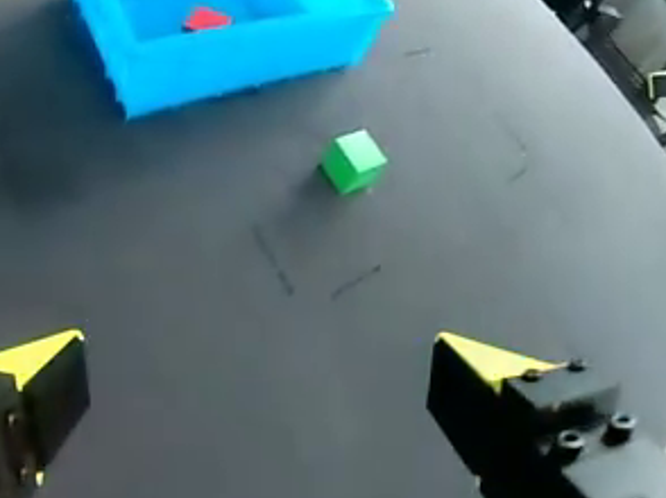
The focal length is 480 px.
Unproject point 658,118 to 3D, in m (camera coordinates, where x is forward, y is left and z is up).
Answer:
(1.308, -1.129, 0.372)

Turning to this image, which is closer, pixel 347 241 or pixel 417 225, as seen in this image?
pixel 347 241

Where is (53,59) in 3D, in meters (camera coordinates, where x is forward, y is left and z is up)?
(0.288, 0.206, 0.136)

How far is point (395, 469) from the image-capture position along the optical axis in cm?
26.8

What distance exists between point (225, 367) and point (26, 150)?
0.185m

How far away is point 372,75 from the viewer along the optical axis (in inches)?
16.13

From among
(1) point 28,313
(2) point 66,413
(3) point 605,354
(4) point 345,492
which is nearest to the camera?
(2) point 66,413

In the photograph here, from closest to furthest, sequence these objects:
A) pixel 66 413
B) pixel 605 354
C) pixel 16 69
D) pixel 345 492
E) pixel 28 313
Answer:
1. pixel 66 413
2. pixel 28 313
3. pixel 345 492
4. pixel 16 69
5. pixel 605 354

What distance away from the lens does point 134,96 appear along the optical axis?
0.274m

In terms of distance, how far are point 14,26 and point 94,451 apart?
1.051 feet

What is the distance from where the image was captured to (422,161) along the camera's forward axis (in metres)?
0.384

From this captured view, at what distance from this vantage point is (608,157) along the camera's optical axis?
533 mm

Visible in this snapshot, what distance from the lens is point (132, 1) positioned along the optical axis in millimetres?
331

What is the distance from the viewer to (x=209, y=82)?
30.7 cm

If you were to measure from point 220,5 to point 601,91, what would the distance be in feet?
1.897

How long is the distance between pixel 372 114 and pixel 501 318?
0.195 metres

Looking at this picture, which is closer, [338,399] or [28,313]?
[28,313]

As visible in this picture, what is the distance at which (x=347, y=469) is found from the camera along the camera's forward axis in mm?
257

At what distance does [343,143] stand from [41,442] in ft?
0.899

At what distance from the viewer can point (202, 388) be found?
243mm

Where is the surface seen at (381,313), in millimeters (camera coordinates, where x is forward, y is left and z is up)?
(309, -32, -42)

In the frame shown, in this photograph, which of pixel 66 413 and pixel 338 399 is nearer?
pixel 66 413

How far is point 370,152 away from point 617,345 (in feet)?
0.999
